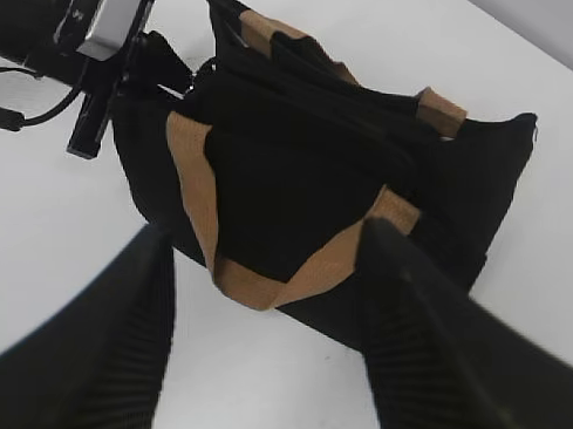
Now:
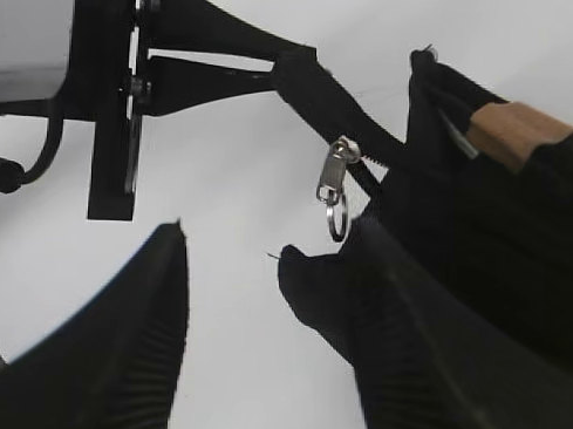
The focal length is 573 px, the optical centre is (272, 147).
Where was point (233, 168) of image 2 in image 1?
hidden
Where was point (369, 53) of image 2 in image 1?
[200, 34]
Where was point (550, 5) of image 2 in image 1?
[325, 1]
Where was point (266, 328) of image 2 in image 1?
[116, 239]
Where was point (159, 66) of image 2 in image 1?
moved
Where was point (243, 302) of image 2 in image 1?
[97, 222]
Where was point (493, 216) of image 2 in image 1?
[251, 71]
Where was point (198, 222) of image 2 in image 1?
[59, 164]
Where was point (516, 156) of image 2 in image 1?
[265, 38]
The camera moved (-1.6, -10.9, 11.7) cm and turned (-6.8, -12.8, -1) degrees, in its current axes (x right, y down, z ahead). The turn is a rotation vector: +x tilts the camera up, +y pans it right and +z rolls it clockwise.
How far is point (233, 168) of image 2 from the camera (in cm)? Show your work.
Match in image 1: hidden, so can't triangulate
Depth by eye ≈ 44.6 cm
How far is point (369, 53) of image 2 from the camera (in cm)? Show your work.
Match in image 1: (200, 34)
Lens distortion: small
Corrected for the turn = (200, 34) rotated by (6.8, 12.8, 1) degrees = (331, -39)
Parallax in y = -39 − 53 = -92 px
Pixels from centre = -39 − 147 = -186 px
Depth = (focal length × move down − pixels from centre × move ahead) / parallax = (573 × (-10.9) − (-186) × 11.7) / (-92) = (-6245.7 − (-2176.2)) / (-92) = -4069.5 / (-92) = 44.2 cm
